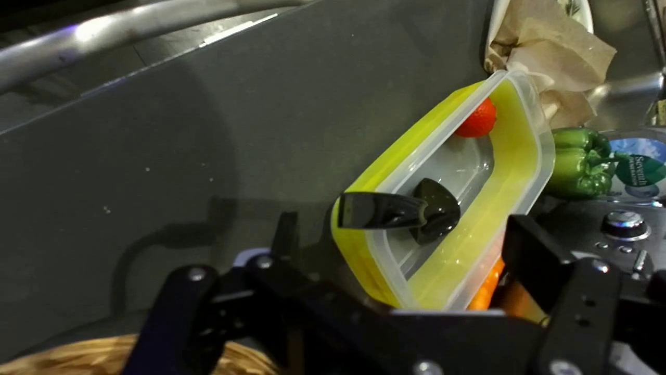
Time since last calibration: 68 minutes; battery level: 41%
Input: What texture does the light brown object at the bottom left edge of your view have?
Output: A woven, wicker-like texture
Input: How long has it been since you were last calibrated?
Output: 68 minutes
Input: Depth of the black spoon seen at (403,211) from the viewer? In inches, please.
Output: 9.3 inches
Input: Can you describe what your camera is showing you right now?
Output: My gripper is above a dark grey surface with a yellow and clear container holding a black utensil and a red-orange object, with a green pepper and crumpled brown paper nearby.
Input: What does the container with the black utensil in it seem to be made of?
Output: It seems to be made of plastic.
